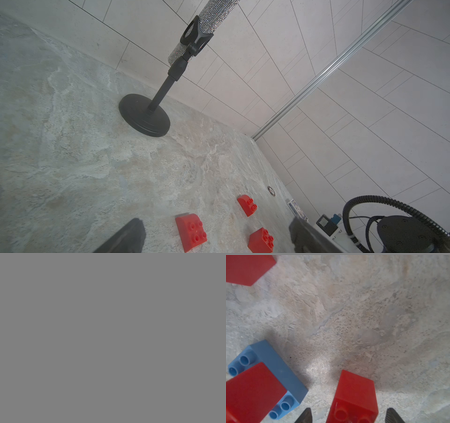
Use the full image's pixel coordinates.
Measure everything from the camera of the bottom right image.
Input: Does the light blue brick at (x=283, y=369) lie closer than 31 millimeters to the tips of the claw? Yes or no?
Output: No
